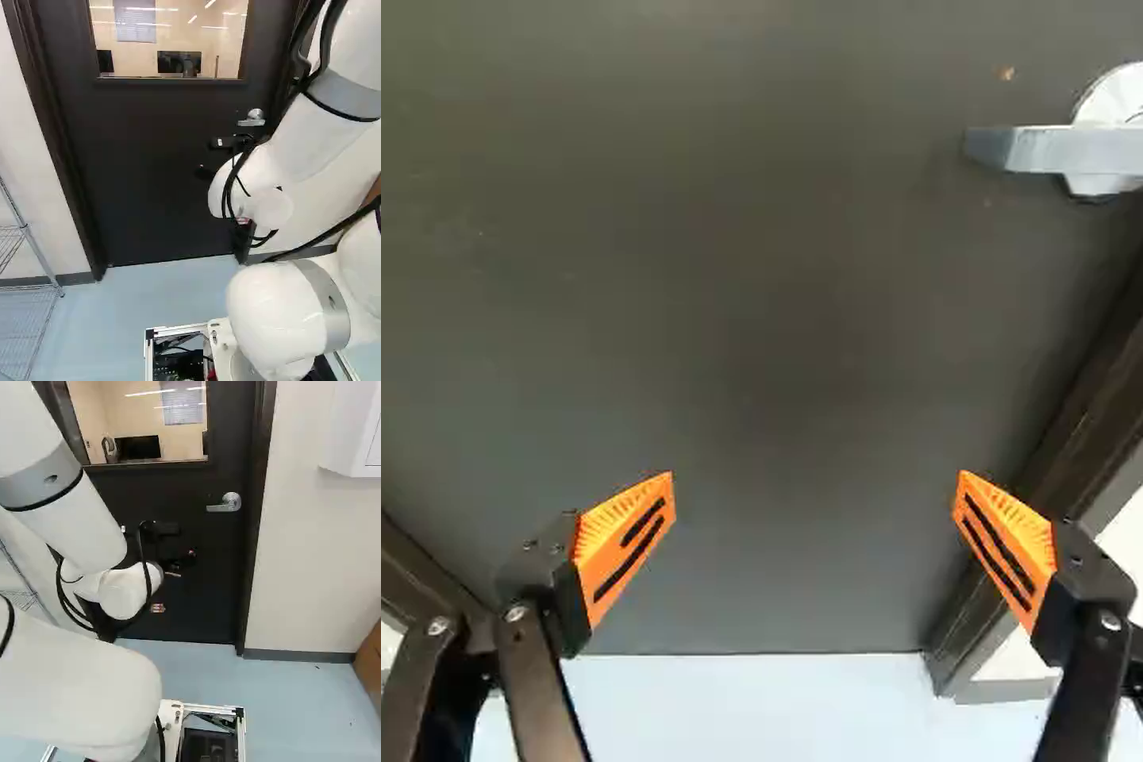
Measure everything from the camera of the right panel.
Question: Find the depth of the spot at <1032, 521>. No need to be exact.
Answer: 0.13 meters

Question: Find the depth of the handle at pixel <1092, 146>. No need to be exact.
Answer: 0.20 meters

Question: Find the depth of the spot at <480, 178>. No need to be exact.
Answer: 0.31 meters

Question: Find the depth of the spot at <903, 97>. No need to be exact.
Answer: 0.26 meters

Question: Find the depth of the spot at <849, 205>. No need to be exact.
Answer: 0.30 meters

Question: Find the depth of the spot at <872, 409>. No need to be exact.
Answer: 0.41 meters

